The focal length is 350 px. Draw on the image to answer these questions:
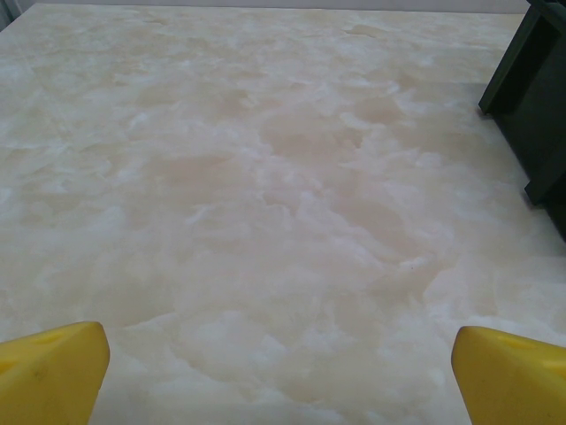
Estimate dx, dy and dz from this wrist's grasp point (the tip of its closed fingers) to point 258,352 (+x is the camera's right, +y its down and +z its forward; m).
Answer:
(-0.009, 0.024, 0.054)

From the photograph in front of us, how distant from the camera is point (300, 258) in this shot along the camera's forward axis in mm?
179

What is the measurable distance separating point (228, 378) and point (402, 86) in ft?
0.854

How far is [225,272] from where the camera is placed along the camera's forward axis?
0.173 meters

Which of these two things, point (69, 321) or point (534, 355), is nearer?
point (534, 355)

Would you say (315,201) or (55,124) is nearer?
(315,201)

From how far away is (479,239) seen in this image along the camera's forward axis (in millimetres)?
189

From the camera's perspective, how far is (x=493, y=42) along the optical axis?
13.60 inches

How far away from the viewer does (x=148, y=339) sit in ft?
0.494

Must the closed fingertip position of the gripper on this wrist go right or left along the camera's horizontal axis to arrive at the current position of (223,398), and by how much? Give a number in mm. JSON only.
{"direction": "left", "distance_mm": 22}

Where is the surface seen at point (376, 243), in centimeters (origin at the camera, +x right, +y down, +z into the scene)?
(5.3, 1.5, 18.6)

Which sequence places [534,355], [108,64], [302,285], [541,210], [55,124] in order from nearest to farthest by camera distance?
[534,355] < [302,285] < [541,210] < [55,124] < [108,64]

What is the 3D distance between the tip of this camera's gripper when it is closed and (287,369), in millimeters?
58

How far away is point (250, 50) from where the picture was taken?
1.068 feet

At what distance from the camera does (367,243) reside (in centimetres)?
18.6

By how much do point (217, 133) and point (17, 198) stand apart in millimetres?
127

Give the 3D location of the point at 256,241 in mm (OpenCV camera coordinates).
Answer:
(-11, 14, 185)

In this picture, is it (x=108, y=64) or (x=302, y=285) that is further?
(x=108, y=64)

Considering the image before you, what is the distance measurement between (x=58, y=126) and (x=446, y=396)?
0.284m

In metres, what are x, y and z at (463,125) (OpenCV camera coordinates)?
(0.138, -0.067, 0.256)

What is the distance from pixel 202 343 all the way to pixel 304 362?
44 mm

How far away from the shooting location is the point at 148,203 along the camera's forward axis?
201 millimetres

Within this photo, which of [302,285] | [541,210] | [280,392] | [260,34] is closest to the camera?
[280,392]

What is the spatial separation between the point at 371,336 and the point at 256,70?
240mm

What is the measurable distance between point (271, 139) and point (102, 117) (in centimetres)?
12.7

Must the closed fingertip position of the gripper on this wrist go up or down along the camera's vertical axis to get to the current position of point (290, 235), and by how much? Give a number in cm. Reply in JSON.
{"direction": "up", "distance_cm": 2.3}

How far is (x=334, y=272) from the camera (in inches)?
6.85
